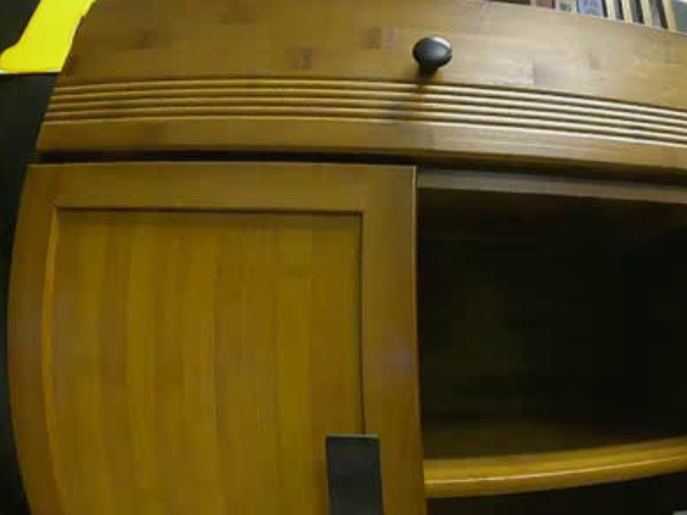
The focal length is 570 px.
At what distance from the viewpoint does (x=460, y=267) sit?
2.265 feet

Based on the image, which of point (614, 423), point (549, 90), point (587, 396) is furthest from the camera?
point (587, 396)

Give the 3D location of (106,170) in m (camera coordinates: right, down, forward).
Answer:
(-0.168, -0.064, 0.361)

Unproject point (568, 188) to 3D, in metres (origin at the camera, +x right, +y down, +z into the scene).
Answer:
(0.152, -0.055, 0.358)

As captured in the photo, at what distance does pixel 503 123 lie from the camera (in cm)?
35.6

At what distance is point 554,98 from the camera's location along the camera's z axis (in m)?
0.359

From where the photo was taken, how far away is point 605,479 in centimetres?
31.5

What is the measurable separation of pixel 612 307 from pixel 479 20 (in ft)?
1.492

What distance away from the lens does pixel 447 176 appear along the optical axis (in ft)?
1.189

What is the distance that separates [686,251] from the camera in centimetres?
45.6

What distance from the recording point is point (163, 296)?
0.349 meters

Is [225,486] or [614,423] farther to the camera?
[614,423]

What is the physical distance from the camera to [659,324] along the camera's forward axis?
1.675 feet

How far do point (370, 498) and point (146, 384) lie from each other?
0.524 feet

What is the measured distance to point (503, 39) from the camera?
37.2 centimetres

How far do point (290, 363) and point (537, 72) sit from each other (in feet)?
0.920

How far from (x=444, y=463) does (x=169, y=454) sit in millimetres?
193

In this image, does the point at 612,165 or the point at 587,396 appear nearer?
the point at 612,165

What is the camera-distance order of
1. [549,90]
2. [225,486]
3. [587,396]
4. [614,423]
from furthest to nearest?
[587,396], [614,423], [549,90], [225,486]

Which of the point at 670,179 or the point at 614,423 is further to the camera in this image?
the point at 614,423

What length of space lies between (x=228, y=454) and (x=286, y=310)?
0.358 feet

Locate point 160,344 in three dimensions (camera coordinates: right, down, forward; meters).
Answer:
(-0.120, 0.060, 0.344)

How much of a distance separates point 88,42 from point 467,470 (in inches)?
17.88
